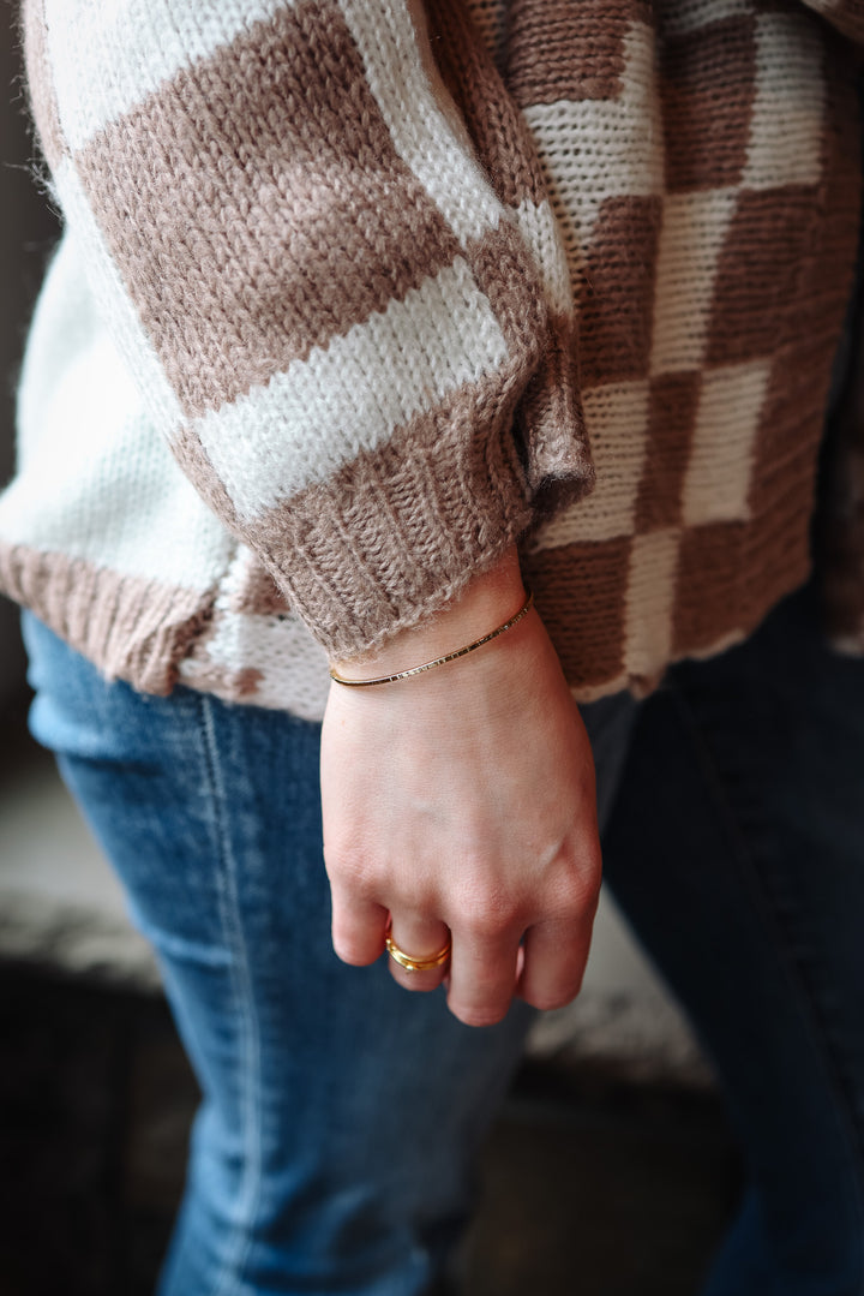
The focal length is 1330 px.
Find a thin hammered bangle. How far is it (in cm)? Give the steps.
Location: (439, 658)
Endpoints: (346, 687), (531, 609)
Apparent size = sqrt((531 - 346)^2 + (687 - 609)^2) = 201 px
Actual size: about 5.7 cm
Depth = focal length * actual size / apparent size = 1330 * 5.7 / 201 = 37.7 cm
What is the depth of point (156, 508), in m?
0.44
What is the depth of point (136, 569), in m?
0.44
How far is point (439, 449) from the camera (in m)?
0.36
